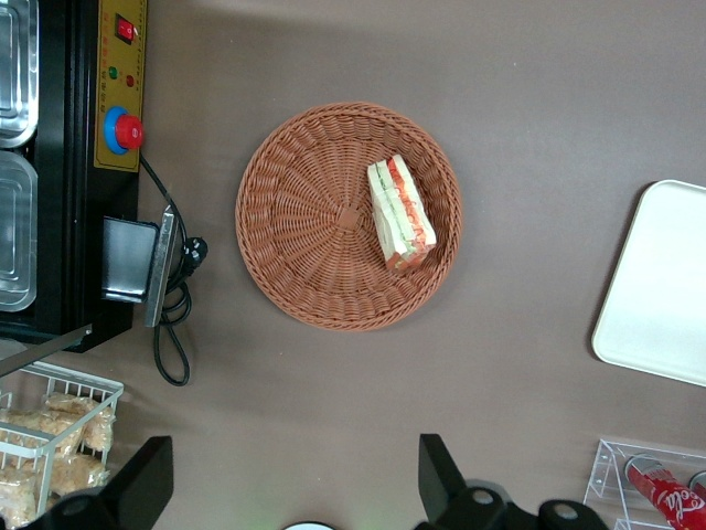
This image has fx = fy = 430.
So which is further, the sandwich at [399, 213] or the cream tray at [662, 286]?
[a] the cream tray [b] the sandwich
[a]
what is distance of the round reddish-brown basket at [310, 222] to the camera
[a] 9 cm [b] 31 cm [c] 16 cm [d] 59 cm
[d]
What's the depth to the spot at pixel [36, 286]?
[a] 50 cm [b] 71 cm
[a]
